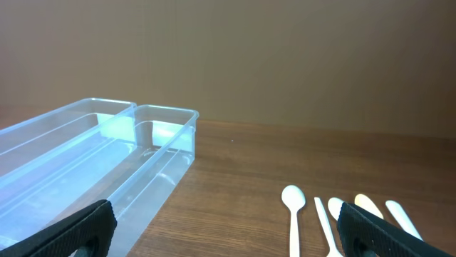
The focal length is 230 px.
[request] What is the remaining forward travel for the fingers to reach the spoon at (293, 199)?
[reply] 8.4 in
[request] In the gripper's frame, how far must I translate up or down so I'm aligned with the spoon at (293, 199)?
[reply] down by 7.2 in
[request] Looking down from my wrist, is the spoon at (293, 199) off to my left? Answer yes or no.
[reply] no
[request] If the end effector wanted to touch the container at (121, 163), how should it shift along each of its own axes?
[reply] left by 8.0 in; down by 7.0 in; forward by 12.0 in
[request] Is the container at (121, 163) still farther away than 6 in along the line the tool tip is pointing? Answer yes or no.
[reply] yes
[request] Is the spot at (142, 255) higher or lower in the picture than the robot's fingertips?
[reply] lower
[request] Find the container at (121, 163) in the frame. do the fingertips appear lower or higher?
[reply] lower
